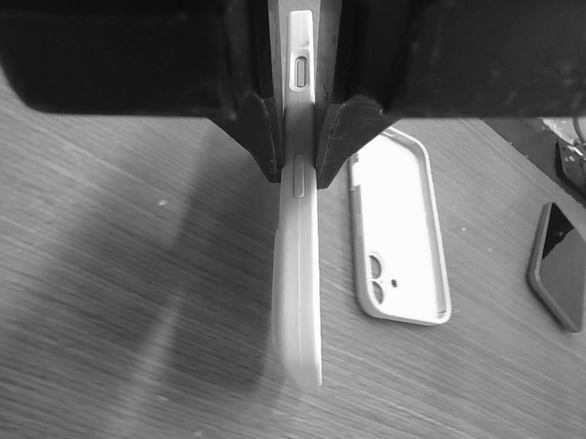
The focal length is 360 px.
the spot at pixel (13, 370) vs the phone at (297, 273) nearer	The phone at (297, 273)
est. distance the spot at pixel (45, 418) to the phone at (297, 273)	11.2 cm
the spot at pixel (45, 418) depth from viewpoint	13.0 cm
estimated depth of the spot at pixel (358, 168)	26.1 cm
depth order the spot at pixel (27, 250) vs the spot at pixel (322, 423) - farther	The spot at pixel (322, 423)
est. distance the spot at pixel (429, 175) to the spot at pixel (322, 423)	20.5 cm
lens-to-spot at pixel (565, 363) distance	30.9 cm
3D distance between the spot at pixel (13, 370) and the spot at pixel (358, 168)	22.0 cm
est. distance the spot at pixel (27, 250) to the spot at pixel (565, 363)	40.0 cm
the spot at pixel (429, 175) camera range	29.4 cm
